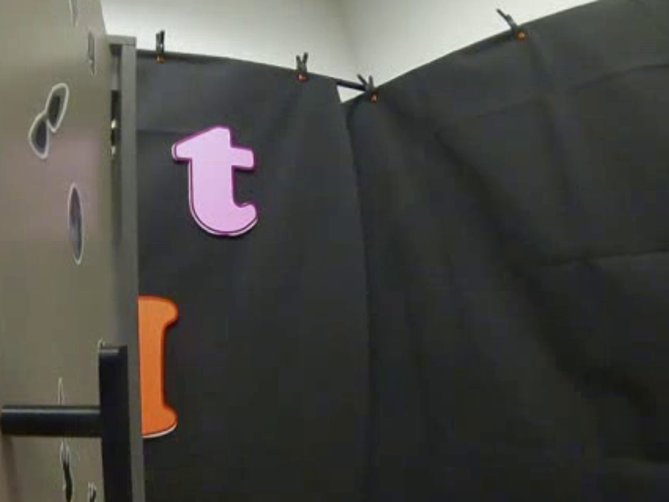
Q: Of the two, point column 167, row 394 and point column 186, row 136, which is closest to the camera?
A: Should be point column 167, row 394.
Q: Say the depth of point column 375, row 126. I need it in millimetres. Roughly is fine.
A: Roughly 1352 millimetres from the viewpoint.
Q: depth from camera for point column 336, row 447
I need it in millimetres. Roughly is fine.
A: Close to 1142 millimetres.
